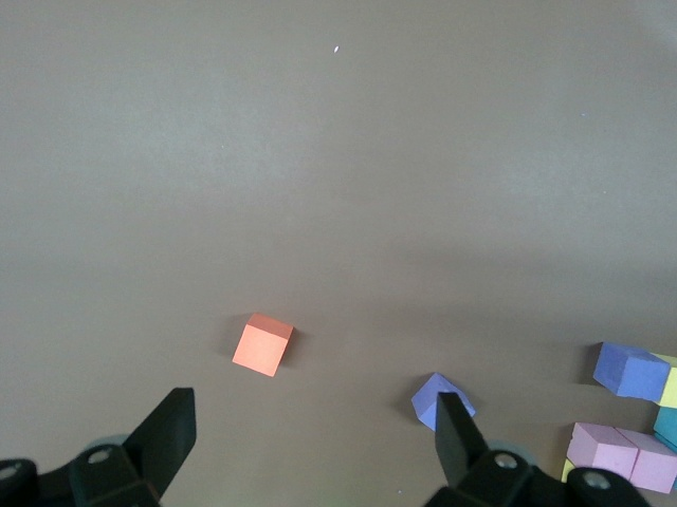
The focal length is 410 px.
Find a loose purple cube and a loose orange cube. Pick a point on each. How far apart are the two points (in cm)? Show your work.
Loose purple cube: pixel (427, 397), depth ~ 60.0 cm
Loose orange cube: pixel (263, 345), depth ~ 56.7 cm
Difference in the image plane ~ 24.9 cm
Depth difference = 60.0 - 56.7 = 3.3 cm
Straight-line distance = sqrt(difference in the image plane**2 + depth difference**2) = sqrt(24.9**2 + 3.3**2) = 25.1 cm
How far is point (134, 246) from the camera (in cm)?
60.0
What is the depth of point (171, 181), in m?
0.585
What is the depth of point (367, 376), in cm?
63.5
